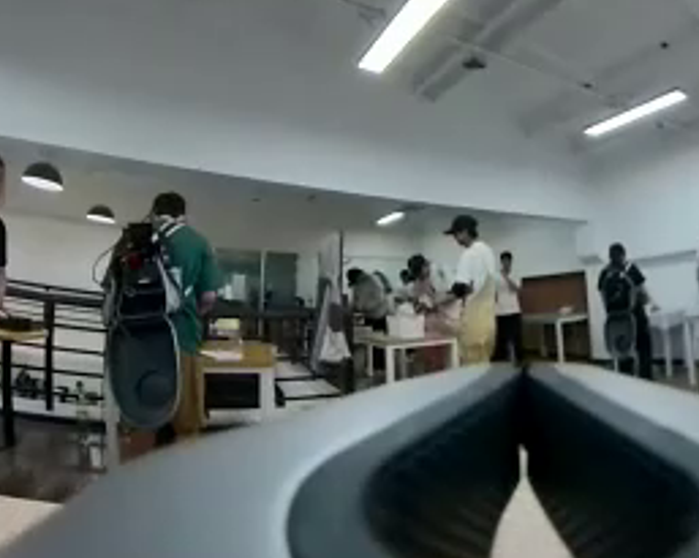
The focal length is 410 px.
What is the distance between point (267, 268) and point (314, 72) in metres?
3.493

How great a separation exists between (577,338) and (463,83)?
377.7 cm

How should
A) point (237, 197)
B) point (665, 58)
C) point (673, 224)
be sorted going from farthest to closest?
point (237, 197) → point (673, 224) → point (665, 58)

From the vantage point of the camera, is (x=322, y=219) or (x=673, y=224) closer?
(x=673, y=224)

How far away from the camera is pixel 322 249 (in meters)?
3.579

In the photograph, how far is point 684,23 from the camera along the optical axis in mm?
2198

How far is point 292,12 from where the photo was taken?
337.8 cm

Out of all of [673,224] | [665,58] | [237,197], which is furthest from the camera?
[237,197]

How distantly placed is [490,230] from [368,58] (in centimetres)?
351.5

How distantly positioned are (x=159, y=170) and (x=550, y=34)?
3.641m

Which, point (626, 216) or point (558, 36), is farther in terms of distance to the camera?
point (626, 216)

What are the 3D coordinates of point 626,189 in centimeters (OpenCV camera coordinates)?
(343.7, -100.3, 429.2)

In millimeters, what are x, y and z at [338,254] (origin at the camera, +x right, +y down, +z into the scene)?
(-90, -194, 3472)

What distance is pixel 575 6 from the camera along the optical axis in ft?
7.968

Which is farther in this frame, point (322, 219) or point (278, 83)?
point (322, 219)

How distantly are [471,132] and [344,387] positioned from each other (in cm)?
298.1

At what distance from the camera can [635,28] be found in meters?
2.457

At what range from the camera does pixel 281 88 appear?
373.1 cm

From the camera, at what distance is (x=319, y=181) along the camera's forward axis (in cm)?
384.8

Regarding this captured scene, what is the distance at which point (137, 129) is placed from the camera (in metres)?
3.393

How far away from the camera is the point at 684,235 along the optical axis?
12.023 ft

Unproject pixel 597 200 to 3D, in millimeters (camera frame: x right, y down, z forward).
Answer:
(3236, -938, 4727)

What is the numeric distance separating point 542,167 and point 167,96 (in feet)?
13.651
